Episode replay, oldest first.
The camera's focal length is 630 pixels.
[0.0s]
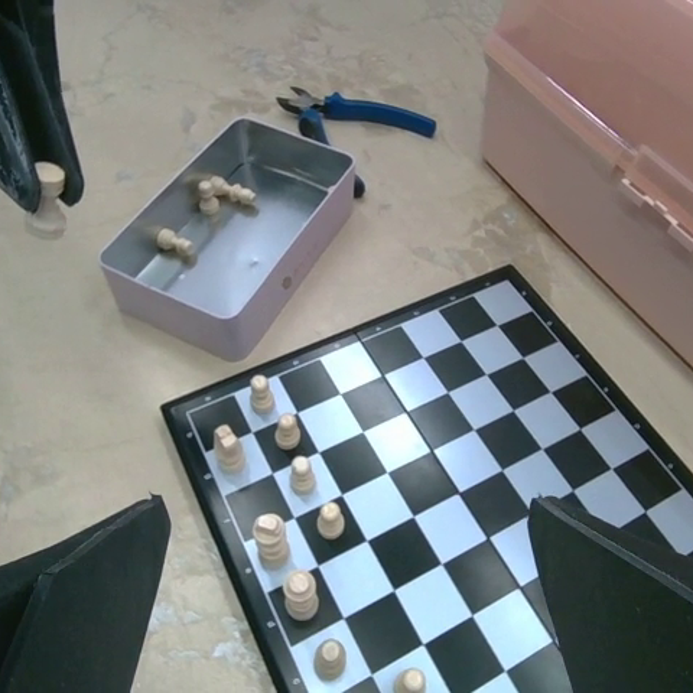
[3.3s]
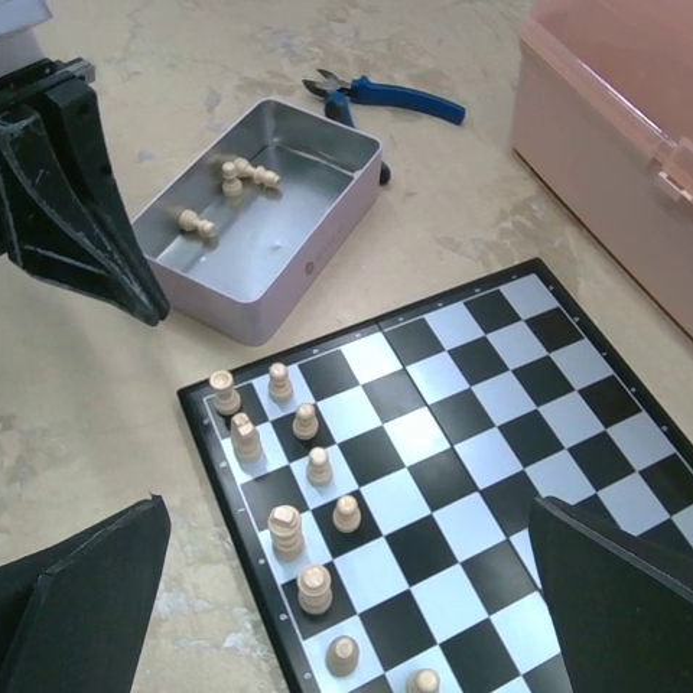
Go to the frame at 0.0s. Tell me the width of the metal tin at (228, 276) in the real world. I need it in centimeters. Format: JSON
{"answer_cm": 13.2}
